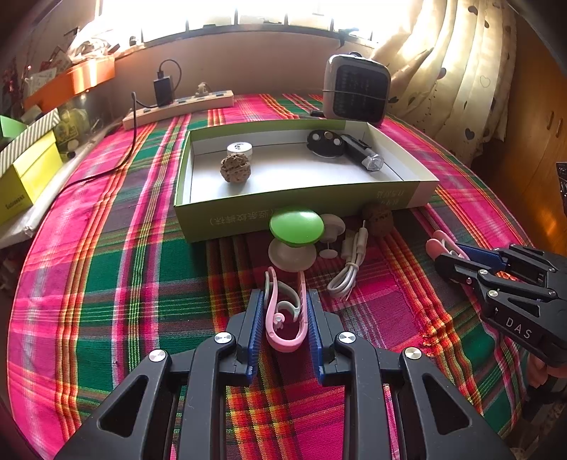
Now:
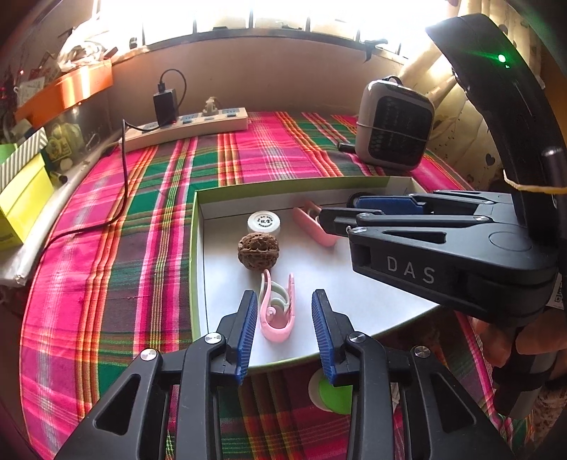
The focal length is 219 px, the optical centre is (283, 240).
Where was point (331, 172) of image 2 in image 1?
hidden
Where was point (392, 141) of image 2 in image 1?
[354, 102]
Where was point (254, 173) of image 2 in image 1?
hidden
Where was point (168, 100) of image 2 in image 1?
[166, 84]
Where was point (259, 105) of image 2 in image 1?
[245, 90]
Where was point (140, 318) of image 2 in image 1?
[136, 217]
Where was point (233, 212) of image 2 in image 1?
[217, 149]
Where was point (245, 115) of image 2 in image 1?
[231, 94]
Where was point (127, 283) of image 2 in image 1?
[129, 199]
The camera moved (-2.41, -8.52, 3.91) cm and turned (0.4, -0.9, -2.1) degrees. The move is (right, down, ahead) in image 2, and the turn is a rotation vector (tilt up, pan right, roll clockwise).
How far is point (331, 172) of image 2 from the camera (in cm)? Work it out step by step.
In image 1: hidden, so can't triangulate
Estimated depth ~ 27.3 cm
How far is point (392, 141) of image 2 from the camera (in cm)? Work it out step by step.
In image 1: (354, 102)
Lens distortion: too large to triangulate
Estimated depth ~ 26.1 cm
